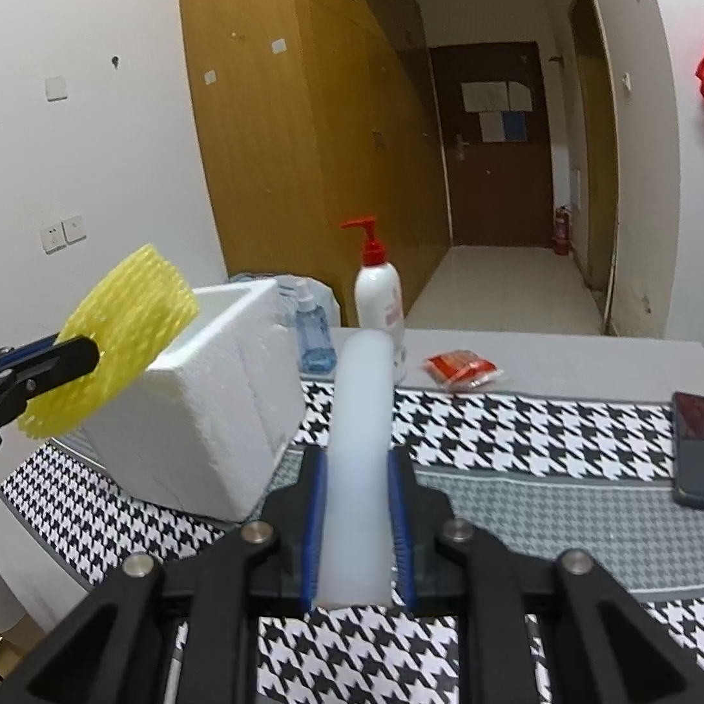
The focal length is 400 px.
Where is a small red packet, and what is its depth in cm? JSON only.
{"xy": [460, 371], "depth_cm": 44.5}
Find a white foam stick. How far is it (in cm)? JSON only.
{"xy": [356, 557], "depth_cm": 10.5}
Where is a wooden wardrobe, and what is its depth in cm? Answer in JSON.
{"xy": [306, 44], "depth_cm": 117.2}
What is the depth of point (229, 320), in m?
0.30
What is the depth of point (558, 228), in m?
3.21
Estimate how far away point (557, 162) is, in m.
3.05
